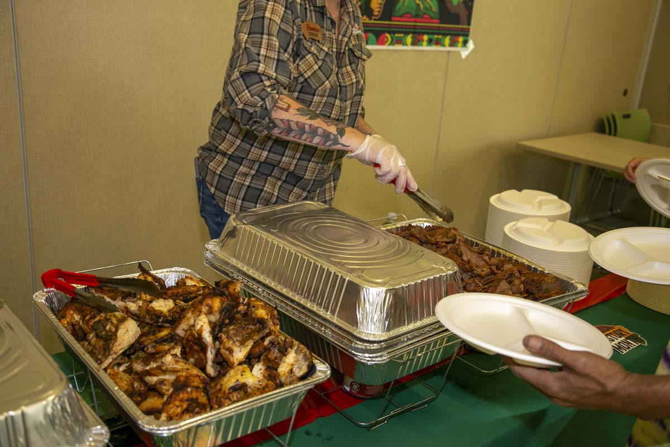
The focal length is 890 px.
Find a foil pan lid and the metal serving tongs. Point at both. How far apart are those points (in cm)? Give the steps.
Foil pan lid: at (338, 266), depth ≈ 154.5 cm
Metal serving tongs: at (95, 281), depth ≈ 149.2 cm
Offset across the image ≈ 41.1 cm
Depth offset = 154.5 − 149.2 = 5.3 cm
Straight-line distance = √(offset across the image² + depth offset²) = √(41.1² + 5.3²) = 41.4 cm
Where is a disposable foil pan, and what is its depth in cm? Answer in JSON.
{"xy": [344, 343], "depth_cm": 145.4}
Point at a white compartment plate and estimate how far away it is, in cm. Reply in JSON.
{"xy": [515, 325], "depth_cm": 139.4}
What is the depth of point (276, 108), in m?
1.758
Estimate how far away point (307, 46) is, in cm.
185.6
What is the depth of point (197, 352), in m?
1.375
